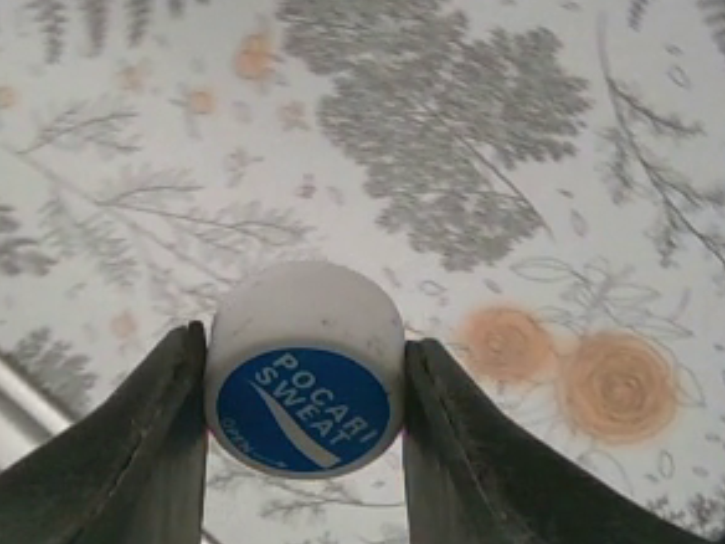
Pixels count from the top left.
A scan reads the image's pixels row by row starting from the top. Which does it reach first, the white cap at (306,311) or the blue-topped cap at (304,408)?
the white cap
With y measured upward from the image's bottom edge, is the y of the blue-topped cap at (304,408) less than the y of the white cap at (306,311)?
yes
